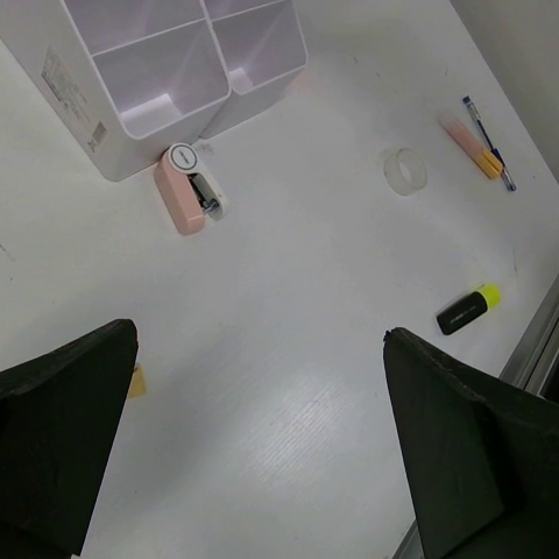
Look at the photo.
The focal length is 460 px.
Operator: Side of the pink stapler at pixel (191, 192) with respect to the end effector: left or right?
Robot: Left
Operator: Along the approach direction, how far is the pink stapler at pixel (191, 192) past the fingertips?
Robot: Roughly 0.196m
